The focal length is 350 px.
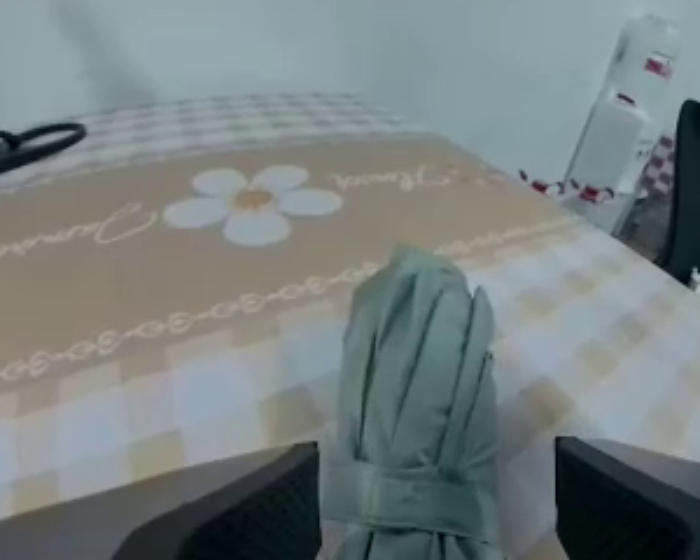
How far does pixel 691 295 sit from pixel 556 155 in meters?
1.435

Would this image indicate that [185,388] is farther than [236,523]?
Yes

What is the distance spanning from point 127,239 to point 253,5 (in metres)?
0.650

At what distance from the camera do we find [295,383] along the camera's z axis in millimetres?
210

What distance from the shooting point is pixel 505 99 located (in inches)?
43.34

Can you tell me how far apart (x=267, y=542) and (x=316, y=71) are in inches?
36.63

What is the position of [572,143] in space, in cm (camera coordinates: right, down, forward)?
(107.2, -69.1, 144.1)

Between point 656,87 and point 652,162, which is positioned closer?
point 656,87

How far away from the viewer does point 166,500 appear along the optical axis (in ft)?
0.200

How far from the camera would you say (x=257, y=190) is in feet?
1.288

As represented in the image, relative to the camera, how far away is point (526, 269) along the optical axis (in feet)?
1.018

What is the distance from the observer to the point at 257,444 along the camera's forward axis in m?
0.180

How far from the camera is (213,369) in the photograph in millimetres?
214

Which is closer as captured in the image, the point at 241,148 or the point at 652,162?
the point at 241,148

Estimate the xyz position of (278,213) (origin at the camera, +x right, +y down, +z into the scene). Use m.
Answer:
(-0.072, -0.065, 0.357)

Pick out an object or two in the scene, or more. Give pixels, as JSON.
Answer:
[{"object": "grey-green folded fabric umbrella", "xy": [411, 442]}]

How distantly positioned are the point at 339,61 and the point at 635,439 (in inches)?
36.96

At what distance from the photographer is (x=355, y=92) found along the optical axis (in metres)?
0.879
